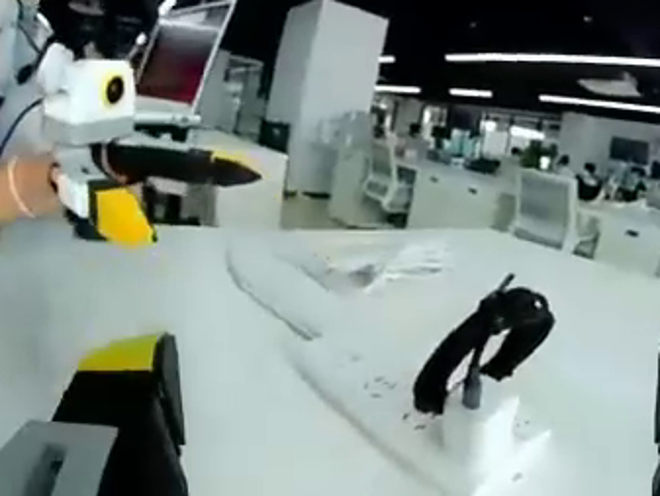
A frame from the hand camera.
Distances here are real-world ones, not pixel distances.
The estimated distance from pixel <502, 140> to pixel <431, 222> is 1.78 meters.
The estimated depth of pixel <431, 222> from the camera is 3.12 meters.
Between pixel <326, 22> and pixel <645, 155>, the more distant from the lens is pixel <326, 22>.
